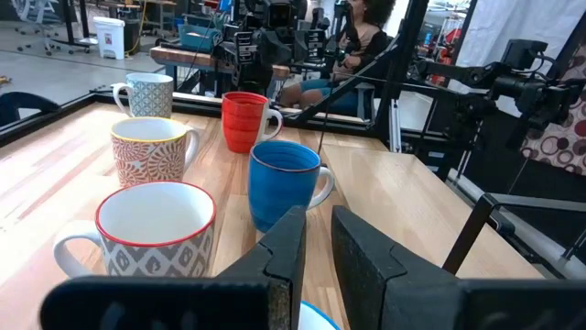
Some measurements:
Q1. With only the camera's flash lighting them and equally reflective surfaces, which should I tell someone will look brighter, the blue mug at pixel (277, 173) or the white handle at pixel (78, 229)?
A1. The white handle.

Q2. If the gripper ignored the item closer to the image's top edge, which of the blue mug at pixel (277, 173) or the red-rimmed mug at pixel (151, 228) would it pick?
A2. The red-rimmed mug.

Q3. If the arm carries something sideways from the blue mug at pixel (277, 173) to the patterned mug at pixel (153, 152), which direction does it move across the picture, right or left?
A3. Left.

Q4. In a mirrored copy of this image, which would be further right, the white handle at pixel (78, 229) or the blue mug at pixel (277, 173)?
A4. The white handle.

